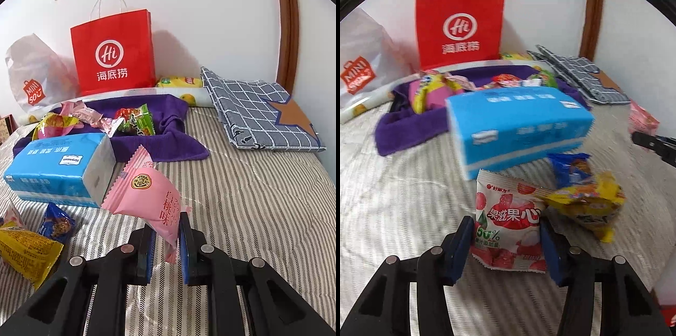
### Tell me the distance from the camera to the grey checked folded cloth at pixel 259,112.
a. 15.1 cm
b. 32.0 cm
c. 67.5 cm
b

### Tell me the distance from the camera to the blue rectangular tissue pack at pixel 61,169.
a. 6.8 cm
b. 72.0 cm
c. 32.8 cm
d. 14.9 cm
d

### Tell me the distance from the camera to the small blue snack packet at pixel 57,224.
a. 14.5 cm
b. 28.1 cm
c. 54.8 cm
a

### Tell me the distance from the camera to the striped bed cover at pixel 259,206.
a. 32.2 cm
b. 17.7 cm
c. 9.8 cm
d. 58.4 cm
b

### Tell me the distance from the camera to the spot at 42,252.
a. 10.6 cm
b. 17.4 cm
a

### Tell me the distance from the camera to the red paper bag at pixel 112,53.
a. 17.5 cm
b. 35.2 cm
b

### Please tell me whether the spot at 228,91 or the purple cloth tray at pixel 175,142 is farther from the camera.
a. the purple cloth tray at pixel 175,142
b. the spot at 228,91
b

